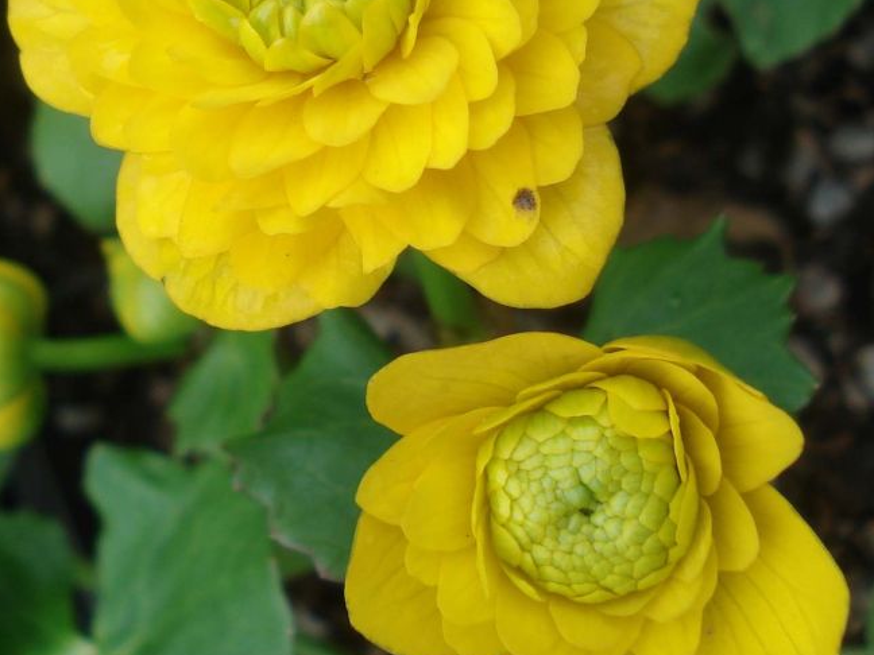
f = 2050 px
The direct distance between point 774,107 and the clustered inner petal seen at 583,499 works out to 70 mm.
The distance separating point 178,508 and point 318,453 is roughly 31 mm.
The picture puts the clustered inner petal seen at 583,499 at a depth of 113 mm.
The camera sees point 553,248 at a depth of 115 mm.
In terms of distance to the camera, between point 318,453 and point 774,107 the larger belongs to point 774,107.
The camera is separated from point 178,508 by 163 mm.
